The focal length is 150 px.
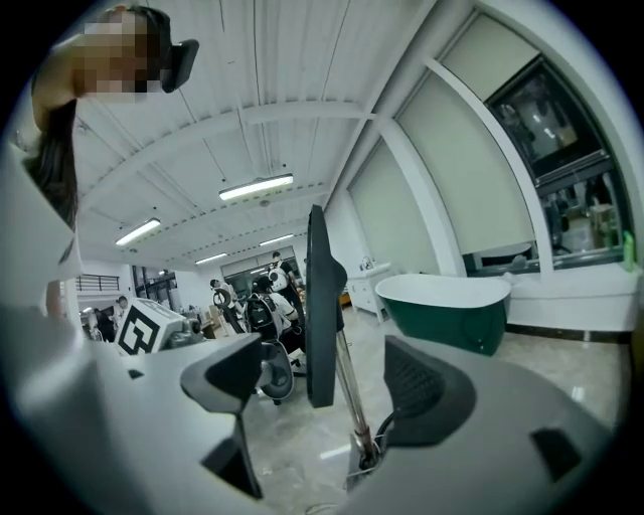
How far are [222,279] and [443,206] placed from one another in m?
5.340

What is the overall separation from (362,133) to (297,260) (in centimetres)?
353.7

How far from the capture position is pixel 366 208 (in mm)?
2601

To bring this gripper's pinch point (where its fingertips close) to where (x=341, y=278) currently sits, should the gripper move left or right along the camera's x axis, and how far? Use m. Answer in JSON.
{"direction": "right", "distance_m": 0.029}

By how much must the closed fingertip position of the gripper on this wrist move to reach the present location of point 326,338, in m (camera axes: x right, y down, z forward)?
(0.010, 0.017, 0.021)

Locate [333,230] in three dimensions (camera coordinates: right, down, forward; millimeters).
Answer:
(266, -754, 3878)

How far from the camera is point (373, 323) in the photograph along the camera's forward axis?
209.9 centimetres

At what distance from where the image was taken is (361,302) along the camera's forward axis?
2.459m

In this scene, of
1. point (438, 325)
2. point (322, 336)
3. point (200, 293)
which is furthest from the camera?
point (200, 293)

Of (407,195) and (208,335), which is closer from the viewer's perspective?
(407,195)

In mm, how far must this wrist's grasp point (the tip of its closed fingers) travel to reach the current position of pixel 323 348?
30

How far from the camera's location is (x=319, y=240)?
0.195m

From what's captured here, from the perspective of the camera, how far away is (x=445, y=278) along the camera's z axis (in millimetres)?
1294

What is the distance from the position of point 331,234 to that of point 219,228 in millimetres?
2940

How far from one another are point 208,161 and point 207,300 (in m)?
4.640

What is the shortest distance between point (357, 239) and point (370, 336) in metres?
1.771

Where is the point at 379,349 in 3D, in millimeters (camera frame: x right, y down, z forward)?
(606, 961, 1440)

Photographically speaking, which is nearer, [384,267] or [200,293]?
[384,267]

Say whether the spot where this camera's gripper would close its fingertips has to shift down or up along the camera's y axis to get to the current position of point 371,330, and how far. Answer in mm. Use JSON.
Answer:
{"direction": "down", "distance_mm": 911}

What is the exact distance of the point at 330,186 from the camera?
3.060 meters

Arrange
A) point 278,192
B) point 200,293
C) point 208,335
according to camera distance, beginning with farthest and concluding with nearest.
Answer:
1. point 200,293
2. point 278,192
3. point 208,335

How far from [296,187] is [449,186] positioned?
265.1cm

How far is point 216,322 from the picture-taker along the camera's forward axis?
180.92 inches

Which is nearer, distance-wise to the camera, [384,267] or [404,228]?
[404,228]

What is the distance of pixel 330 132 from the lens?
1782 millimetres

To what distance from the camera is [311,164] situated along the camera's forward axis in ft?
7.826

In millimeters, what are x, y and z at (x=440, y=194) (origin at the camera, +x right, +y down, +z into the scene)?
(1244, -697, 1312)
